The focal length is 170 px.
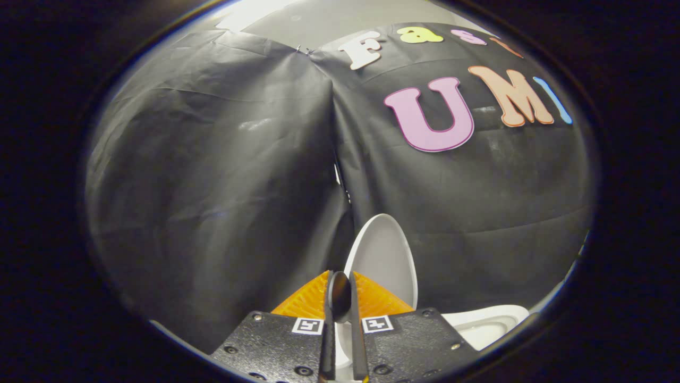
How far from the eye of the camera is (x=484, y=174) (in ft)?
1.305

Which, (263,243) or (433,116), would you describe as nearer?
(263,243)

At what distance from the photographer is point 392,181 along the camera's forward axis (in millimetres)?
561

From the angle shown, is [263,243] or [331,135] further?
[331,135]

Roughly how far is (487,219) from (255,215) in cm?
63.0

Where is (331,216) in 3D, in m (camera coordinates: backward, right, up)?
(-0.465, -0.036, -0.066)

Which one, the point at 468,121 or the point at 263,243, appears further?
the point at 468,121

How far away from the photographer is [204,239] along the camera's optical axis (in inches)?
8.13

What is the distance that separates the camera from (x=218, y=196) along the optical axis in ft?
0.813

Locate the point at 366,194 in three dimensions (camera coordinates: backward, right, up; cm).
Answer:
(-53.4, 6.7, 0.3)

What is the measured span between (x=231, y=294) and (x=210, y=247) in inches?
4.36

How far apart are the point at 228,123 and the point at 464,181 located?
686mm

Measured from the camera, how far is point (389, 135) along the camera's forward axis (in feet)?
1.867

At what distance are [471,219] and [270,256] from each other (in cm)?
56.2

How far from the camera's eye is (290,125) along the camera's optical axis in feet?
1.397

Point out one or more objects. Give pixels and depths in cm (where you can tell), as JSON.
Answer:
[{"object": "black cloth wall", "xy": [213, 186], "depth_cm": 24.6}, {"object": "toilet lid", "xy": [385, 255]}, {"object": "toilet bowl", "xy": [486, 324]}]

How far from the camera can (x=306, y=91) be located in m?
0.537

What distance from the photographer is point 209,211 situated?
228mm
